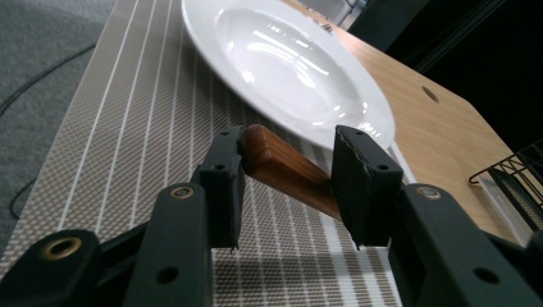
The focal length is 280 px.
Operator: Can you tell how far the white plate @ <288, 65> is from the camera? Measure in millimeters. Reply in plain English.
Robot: Its depth is about 283 millimeters.
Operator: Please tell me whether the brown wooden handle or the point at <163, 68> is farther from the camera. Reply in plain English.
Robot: The point at <163, 68> is the farther one.
